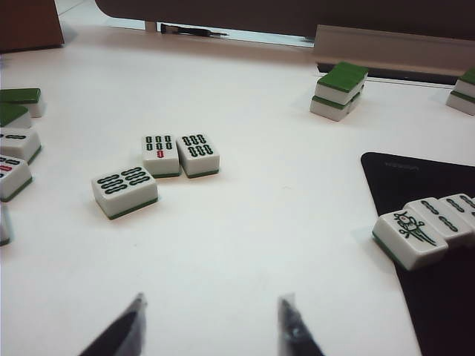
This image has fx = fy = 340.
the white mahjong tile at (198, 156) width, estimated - 36 millimetres
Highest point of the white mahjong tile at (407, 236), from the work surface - 26 millimetres
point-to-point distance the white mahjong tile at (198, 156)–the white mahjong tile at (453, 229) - 219 millimetres
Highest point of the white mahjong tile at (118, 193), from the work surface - 23 millimetres
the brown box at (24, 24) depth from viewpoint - 512 millimetres
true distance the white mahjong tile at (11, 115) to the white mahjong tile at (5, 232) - 161 millimetres
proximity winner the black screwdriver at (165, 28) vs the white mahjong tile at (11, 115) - the white mahjong tile
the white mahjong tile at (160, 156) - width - 32 millimetres
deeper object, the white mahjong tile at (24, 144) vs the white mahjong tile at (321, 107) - the white mahjong tile at (321, 107)
